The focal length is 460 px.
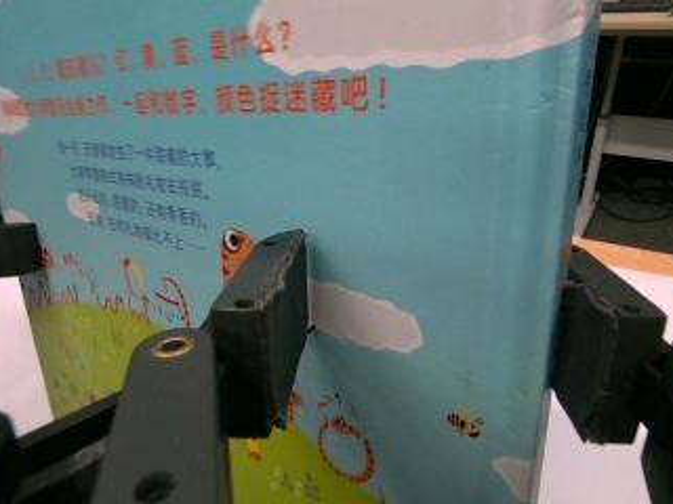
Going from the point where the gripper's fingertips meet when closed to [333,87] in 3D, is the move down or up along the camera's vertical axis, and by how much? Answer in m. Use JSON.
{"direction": "up", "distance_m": 0.037}

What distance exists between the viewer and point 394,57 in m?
0.075

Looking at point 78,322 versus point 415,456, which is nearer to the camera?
point 415,456

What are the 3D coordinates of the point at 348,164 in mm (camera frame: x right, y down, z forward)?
(2, -17, 87)

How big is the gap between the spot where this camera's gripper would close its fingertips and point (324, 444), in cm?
4.9

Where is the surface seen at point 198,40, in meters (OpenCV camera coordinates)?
(-0.031, -0.049, 0.108)

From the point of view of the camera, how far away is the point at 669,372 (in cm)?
6.2

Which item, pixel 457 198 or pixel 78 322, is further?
pixel 78 322

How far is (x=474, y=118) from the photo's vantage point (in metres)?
0.069

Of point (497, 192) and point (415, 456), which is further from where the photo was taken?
point (415, 456)

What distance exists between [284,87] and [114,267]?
0.439 feet

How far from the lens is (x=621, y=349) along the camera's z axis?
67 millimetres

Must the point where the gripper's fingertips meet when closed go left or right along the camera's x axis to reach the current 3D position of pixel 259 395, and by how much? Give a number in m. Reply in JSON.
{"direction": "left", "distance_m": 0.031}

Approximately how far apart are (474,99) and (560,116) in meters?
0.013

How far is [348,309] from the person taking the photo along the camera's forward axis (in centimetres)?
9.6

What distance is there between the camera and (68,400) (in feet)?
0.878

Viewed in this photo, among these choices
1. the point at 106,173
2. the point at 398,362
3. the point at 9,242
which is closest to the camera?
the point at 398,362

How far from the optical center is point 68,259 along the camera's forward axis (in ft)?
0.724

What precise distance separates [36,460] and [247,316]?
3.5 centimetres

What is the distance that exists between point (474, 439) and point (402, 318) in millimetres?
26

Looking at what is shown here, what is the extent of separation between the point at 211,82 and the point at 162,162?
45 mm

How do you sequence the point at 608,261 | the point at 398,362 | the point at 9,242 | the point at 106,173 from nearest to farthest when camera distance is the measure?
the point at 398,362 → the point at 106,173 → the point at 9,242 → the point at 608,261

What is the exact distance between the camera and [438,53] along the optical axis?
7.0cm

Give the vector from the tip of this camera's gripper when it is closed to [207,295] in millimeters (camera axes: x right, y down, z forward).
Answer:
(-60, 7, 41)

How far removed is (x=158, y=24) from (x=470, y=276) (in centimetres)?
10.5

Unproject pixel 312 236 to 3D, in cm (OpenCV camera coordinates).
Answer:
(-0.5, -0.3, 9.8)

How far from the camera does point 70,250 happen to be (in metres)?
0.216
